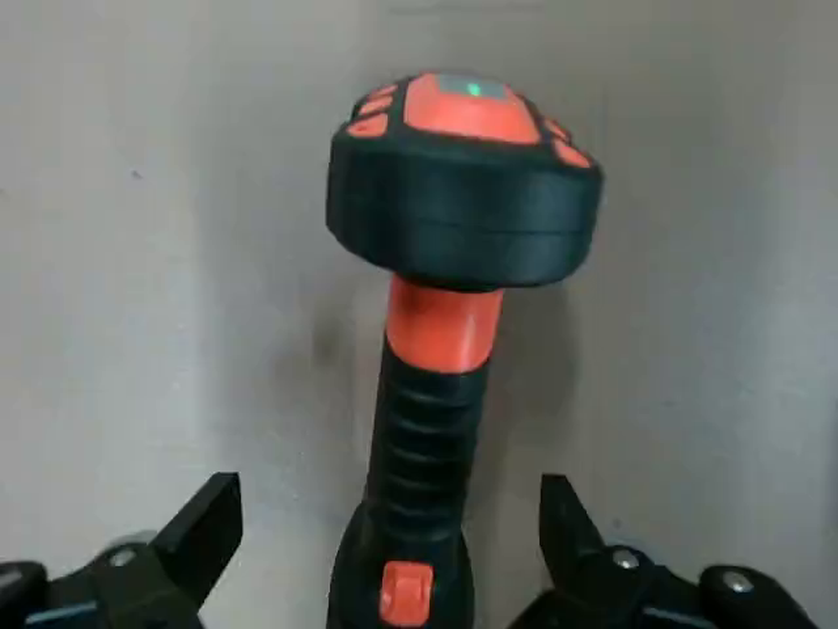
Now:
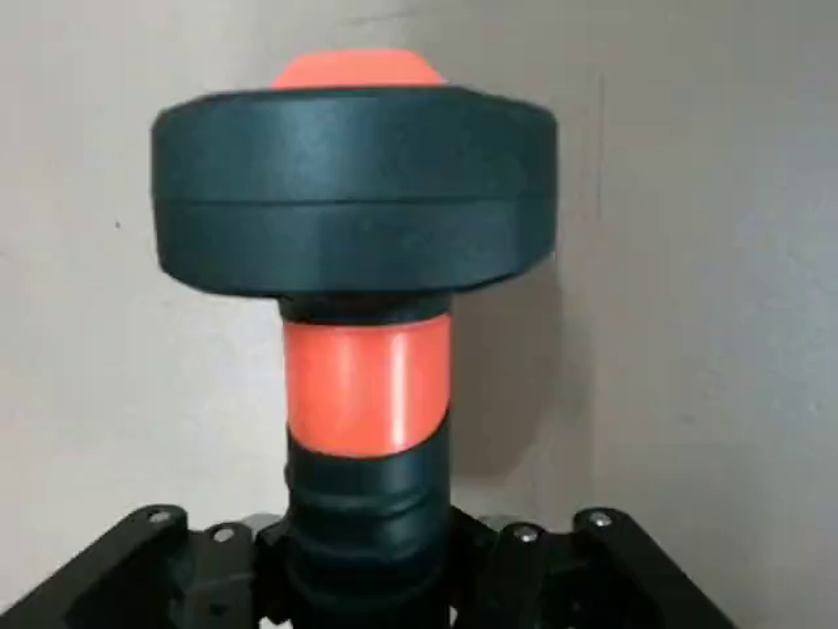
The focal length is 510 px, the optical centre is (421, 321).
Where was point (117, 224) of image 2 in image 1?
[135, 174]
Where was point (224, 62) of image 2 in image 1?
[273, 36]
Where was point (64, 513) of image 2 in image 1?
[20, 488]
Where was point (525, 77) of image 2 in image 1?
[542, 82]
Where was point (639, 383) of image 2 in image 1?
[628, 367]
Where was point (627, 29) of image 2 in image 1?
[628, 52]
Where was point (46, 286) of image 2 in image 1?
[52, 233]
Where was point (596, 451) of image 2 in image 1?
[586, 434]
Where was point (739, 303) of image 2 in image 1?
[714, 297]
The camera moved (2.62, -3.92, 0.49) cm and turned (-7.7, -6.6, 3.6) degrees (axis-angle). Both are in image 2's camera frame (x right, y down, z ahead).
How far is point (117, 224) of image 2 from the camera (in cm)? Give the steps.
Same point in image 1: (135, 174)
Lens distortion: small
With the camera's turn undone = (135, 174) rotated by (7.7, 6.6, -3.6) degrees = (187, 124)
Disparity in y = 124 - 224 = -100 px
Pixels from centre = 124 - 321 = -197 px
Depth = (focal length * move down - pixels from centre * move ahead) / disparity = (510 * (-3.92) - (-197) * 0.49) / (-100) = (-1999.2 - (-96.53)) / (-100) = -1902.67 / (-100) = 19.0 cm
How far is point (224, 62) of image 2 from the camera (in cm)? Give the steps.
Same point in image 1: (273, 36)
Lens distortion: small
With the camera's turn undone = (273, 36) rotated by (7.7, 6.6, -3.6) degrees = (304, -42)
Disparity in y = -42 - 62 = -104 px
Pixels from centre = -42 - 321 = -363 px
Depth = (focal length * move down - pixels from centre * move ahead) / disparity = (510 * (-3.92) - (-363) * 0.49) / (-104) = (-1999.2 - (-177.87)) / (-104) = -1821.33 / (-104) = 17.5 cm
